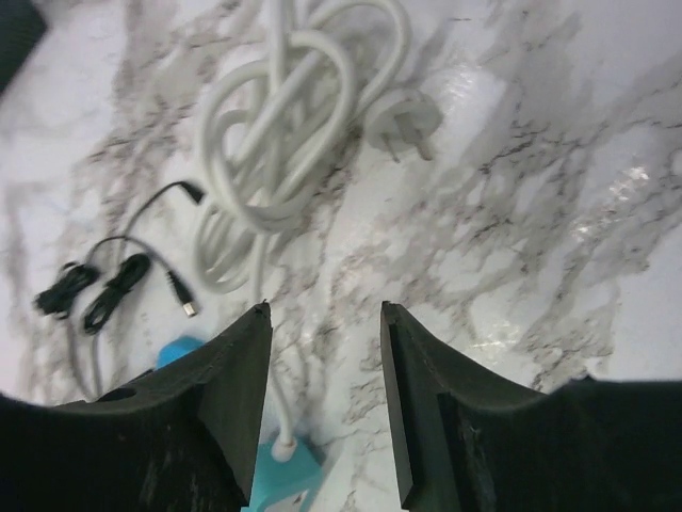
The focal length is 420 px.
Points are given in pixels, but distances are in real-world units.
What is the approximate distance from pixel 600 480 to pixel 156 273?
0.30 meters

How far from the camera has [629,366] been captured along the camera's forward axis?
209mm

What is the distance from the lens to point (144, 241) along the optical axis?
0.29 m

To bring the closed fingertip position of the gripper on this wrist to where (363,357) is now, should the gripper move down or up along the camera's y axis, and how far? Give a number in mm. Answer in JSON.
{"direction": "down", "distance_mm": 41}

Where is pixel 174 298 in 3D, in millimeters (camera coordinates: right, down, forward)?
(-119, 27, 291)

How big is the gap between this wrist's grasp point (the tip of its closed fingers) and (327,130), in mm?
92

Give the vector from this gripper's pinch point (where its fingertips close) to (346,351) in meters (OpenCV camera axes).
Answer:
(0.007, 0.037, 0.108)

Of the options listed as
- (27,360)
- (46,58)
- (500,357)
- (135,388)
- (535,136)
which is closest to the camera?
(135,388)

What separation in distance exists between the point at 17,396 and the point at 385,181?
387 mm

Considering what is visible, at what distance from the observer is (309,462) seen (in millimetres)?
258

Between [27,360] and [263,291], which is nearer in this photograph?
[263,291]

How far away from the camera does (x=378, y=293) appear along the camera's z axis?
242 mm

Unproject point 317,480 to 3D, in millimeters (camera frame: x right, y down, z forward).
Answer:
(-17, 140, 262)

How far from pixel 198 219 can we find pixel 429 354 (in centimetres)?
15.9

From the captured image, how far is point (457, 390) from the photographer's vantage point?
0.237ft

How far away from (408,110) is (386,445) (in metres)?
0.20

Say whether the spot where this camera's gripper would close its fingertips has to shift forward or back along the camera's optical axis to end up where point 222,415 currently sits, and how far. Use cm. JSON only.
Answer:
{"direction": "back", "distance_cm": 6.3}

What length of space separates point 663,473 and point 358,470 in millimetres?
275

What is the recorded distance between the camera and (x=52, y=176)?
0.993 ft

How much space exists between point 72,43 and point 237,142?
137 millimetres

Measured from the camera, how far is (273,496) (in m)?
0.24

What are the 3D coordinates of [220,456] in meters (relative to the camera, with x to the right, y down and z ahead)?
(-0.025, 0.040, 0.084)

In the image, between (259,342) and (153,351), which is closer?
(259,342)

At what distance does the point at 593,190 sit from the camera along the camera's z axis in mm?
197

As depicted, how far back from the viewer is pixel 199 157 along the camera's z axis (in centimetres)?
18.4

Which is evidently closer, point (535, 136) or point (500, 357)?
point (535, 136)

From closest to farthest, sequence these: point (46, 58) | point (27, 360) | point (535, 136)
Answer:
point (535, 136) → point (46, 58) → point (27, 360)
